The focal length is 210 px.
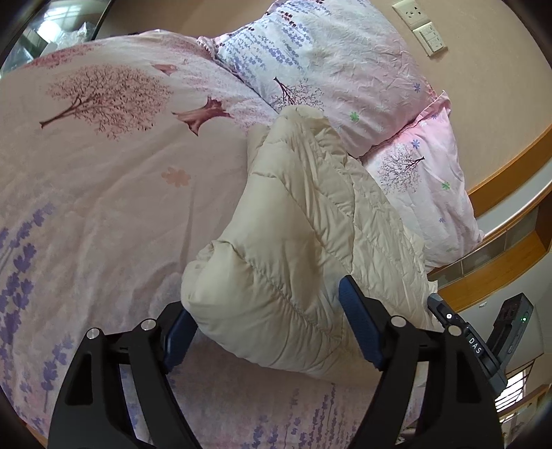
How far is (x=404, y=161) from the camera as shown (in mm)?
420

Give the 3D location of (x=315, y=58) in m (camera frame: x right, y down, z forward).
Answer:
(0.075, -0.306, 0.299)

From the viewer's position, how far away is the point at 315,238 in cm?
11.9

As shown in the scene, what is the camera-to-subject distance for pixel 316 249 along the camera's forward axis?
0.117 metres

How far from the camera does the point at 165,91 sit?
0.561 ft

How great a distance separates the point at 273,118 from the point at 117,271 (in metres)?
0.345

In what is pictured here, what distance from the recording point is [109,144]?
106 mm

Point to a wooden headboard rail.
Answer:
(510, 172)

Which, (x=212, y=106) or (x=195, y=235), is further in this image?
(x=212, y=106)

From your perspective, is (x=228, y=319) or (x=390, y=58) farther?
(x=390, y=58)

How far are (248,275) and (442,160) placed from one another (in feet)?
1.715

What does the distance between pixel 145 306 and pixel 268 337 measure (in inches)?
2.56

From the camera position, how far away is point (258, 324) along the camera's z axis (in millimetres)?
75

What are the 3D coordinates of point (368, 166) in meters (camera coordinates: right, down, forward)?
(0.225, -0.137, 0.461)

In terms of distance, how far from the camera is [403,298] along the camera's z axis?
15.7 cm

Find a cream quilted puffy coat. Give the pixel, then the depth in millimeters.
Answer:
(310, 221), 121 millimeters

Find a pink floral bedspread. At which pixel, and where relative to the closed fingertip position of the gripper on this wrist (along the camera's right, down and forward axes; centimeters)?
[103, 193], offset (-10.1, -5.3, -3.7)

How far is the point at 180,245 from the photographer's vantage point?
0.121 metres

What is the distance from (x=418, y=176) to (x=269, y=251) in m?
0.503

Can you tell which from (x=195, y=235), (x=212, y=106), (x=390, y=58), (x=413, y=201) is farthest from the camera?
(x=413, y=201)
